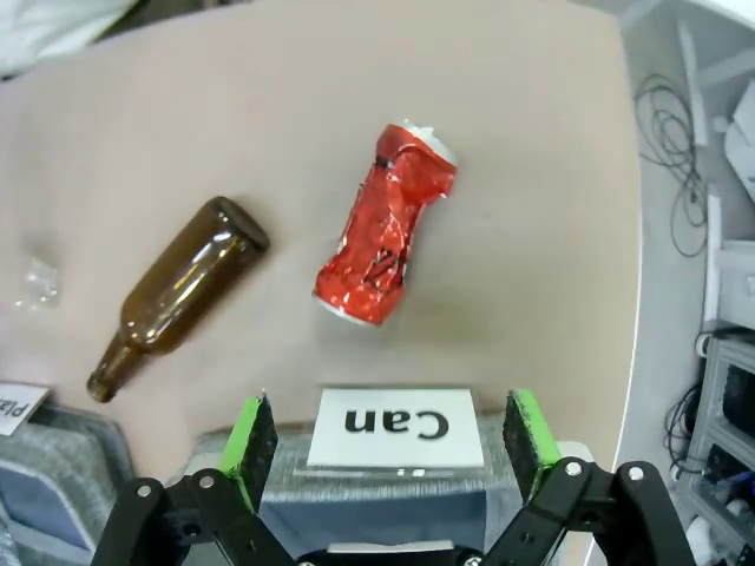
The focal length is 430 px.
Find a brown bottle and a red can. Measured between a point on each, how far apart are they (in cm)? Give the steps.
Brown bottle: pixel (177, 294), depth ≈ 26.2 cm
Red can: pixel (386, 224), depth ≈ 26.2 cm
Gap in the image plane ≈ 14.4 cm
Depth gap = 26.2 - 26.2 = 0.0 cm
Straight-line distance = sqrt(gap in the image plane^2 + depth gap^2) = sqrt(14.4^2 + 0.0^2) = 14.4 cm
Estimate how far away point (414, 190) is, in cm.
26.1
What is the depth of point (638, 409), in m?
1.190
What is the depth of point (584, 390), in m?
0.316
